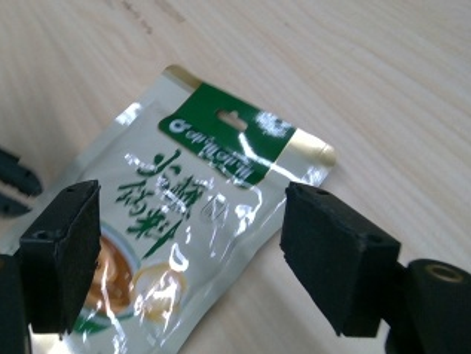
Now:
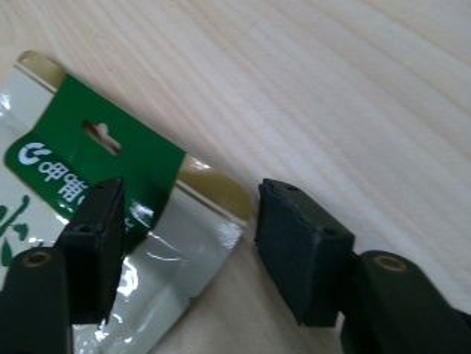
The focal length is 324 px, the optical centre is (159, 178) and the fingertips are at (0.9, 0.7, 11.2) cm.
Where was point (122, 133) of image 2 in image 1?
[248, 117]
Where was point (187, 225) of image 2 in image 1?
[293, 168]
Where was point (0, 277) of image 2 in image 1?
[163, 197]
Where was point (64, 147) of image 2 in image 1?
[202, 124]
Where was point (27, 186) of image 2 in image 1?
[178, 144]
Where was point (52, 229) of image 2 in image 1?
[200, 171]
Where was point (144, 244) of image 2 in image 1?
[265, 179]
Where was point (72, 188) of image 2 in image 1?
[211, 147]
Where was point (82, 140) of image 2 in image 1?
[215, 121]
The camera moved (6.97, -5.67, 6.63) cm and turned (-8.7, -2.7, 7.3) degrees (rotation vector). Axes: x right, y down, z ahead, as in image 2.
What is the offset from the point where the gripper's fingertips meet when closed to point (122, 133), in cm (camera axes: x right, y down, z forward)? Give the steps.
Same point in image 1: (248, 117)
Lens distortion: small
Without the rotation = (248, 117) rotated by (8.7, 2.7, -7.3) degrees = (257, 50)
Parallax in x = 257 - 122 = 135 px
Pixels from centre = 257 - 159 = 98 px
Depth = (focal length × move right - pixels from centre × move ahead) / parallax = (324 × 6.97 - 98 × 6.63) / 135 = (2258.28 - 649.74) / 135 = 1608.54 / 135 = 11.9 cm
Right of the camera = (x - centre x) × depth / focal length = (122 - 159) × 11.9 / 324 = -1.4 cm
Down from the camera = (y - centre y) × depth / focal length = (133 - 178) × 11.9 / 324 = -1.7 cm
From the fingertips = (right, down, depth) - fingertips = (-1.4, -1.7, 11.9) - (0.9, 0.7, 11.2) = (-2.3, -2.4, 0.7) cm
Between the fingers? no
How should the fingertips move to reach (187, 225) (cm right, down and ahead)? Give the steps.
Same point in image 1: (293, 168)
Lens distortion: small
Without the rotation = (293, 168) rotated by (8.7, 2.7, -7.3) degrees = (309, 99)
Parallax in y = 99 - 225 = -126 px
Pixels from centre = 99 - 178 = -79 px
Depth = (focal length × move down - pixels from centre × move ahead) / parallax = (324 × (-5.67) - (-79) × 6.63) / (-126) = (-1837.08 - (-523.77)) / (-126) = -1313.31 / (-126) = 10.4 cm
Right of the camera = (x - centre x) × depth / focal length = (187 - 159) × 10.4 / 324 = 0.9 cm
Down from the camera = (y - centre y) × depth / focal length = (225 - 178) × 10.4 / 324 = 1.5 cm
From the fingertips = (right, down, depth) - fingertips = (0.9, 1.5, 10.4) - (0.9, 0.7, 11.2) = (0.0, 0.8, -0.8) cm
Between the fingers? yes
